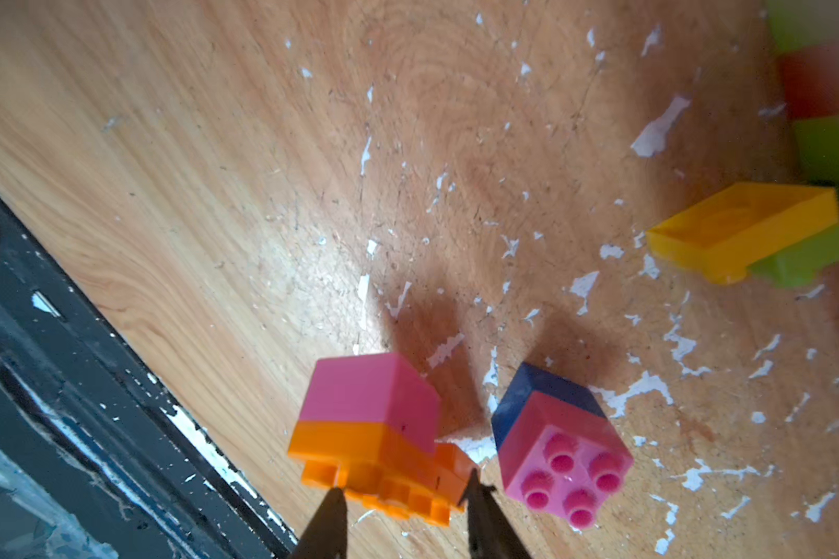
Along the approach axis, how far is the blue brick at (x=546, y=385) ahead of the jaws? Tell me briefly.
=> Something like 4.7 centimeters.
What is the distance that the fingertips are from the hollow yellow brick at (x=740, y=231)? Tell me briefly.
=> Estimated at 11.5 centimeters.
Across and up/down, how far is the blue brick at (x=546, y=385) from where the TCP is pointing? Answer in a sentence.
=> Move 5.3 centimeters to the right and 0.1 centimeters up to align with the blue brick at (x=546, y=385).
